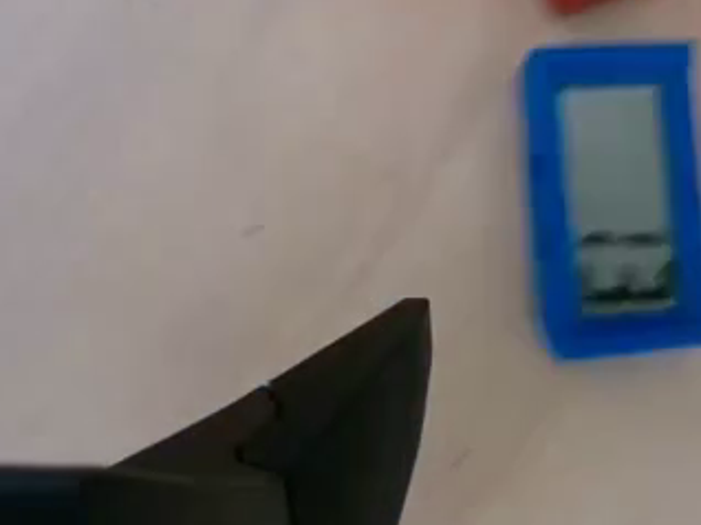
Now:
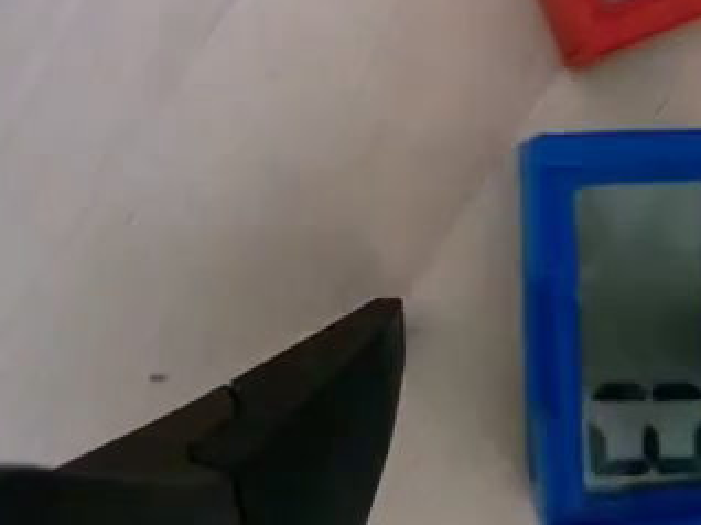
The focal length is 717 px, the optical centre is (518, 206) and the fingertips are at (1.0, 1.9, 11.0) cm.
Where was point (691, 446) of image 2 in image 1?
[655, 280]
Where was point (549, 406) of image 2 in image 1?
[548, 250]
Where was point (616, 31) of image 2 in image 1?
out of view
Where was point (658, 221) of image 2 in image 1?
[624, 115]
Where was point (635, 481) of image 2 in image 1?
[612, 300]
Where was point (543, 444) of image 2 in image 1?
[544, 277]
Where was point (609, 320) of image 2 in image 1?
[591, 187]
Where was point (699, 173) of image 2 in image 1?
[654, 78]
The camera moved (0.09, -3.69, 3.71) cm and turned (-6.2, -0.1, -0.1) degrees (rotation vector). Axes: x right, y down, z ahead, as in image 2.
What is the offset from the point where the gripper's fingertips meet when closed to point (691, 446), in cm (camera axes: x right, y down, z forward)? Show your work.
Match in image 1: (655, 280)
Lens distortion: small
Without the rotation = (655, 280) rotated by (6.2, 0.1, 0.1) degrees = (656, 202)
Parallax in y = 202 - 446 = -244 px
Pixels from centre = 202 - 206 = -4 px
Depth = (focal length * move down - pixels from centre * move ahead) / parallax = (717 * (-3.69) - (-4) * 3.71) / (-244) = (-2645.73 - (-14.84)) / (-244) = -2630.89 / (-244) = 10.8 cm
Right of the camera = (x - centre x) * depth / focal length = (691 - 518) * 10.8 / 717 = 2.6 cm
Down from the camera = (y - centre y) * depth / focal length = (446 - 206) * 10.8 / 717 = 3.6 cm
Offset = (right, down, depth) - fingertips = (2.6, 3.6, 10.8) - (1.0, 1.9, 11.0) = (1.6, 1.7, -0.2) cm
Would closing now pinch that exact spot? maybe
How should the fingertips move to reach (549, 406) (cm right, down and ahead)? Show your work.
Match in image 1: (548, 250)
Lens distortion: small
Without the rotation = (548, 250) rotated by (6.2, 0.1, 0.1) degrees = (549, 172)
Parallax in y = 172 - 406 = -234 px
Pixels from centre = 172 - 206 = -34 px
Depth = (focal length * move down - pixels from centre * move ahead) / parallax = (717 * (-3.69) - (-34) * 3.71) / (-234) = (-2645.73 - (-126.14)) / (-234) = -2519.59 / (-234) = 10.8 cm
Right of the camera = (x - centre x) * depth / focal length = (549 - 518) * 10.8 / 717 = 0.5 cm
Down from the camera = (y - centre y) * depth / focal length = (406 - 206) * 10.8 / 717 = 3.0 cm
Offset = (right, down, depth) - fingertips = (0.5, 3.0, 10.8) - (1.0, 1.9, 11.0) = (-0.5, 1.1, -0.2) cm
Would closing now pinch that exact spot? yes
